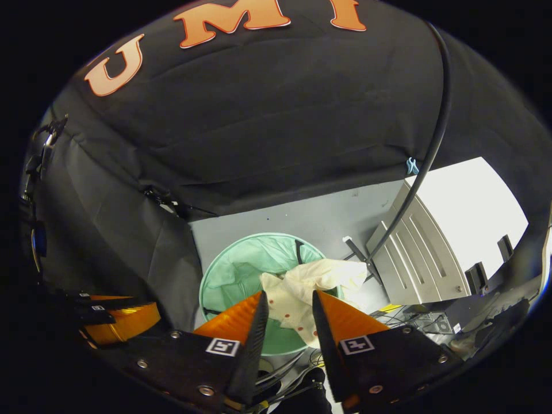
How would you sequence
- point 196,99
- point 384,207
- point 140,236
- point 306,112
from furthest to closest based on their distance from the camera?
1. point 384,207
2. point 140,236
3. point 306,112
4. point 196,99

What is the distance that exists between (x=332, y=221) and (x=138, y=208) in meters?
1.139

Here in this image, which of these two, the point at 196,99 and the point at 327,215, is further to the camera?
the point at 327,215

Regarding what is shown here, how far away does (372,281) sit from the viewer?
81.8 centimetres

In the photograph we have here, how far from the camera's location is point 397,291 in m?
0.595

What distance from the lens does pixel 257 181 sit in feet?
3.211

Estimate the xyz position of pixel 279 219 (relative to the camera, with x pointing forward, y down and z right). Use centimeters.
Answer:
(111.5, 8.5, 2.2)

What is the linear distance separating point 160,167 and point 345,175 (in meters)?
1.020

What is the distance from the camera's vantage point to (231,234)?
107.3 cm

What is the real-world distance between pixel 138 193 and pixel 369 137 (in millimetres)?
1291

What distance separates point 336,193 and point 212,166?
0.806 metres

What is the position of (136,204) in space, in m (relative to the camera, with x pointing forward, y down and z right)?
(0.799, -0.019, -0.772)

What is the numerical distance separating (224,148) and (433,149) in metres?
0.753

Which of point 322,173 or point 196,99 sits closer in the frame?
point 196,99

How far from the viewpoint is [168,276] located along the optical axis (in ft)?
2.653

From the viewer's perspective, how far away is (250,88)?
52.9cm

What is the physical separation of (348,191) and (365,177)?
0.175 metres

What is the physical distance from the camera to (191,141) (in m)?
0.683

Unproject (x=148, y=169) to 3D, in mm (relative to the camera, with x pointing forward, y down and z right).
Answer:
(746, -215, -649)

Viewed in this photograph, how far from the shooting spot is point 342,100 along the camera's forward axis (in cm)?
60.4

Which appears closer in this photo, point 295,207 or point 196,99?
point 196,99

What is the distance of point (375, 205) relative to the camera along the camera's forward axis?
1.087m

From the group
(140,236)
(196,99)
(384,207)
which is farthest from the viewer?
(384,207)
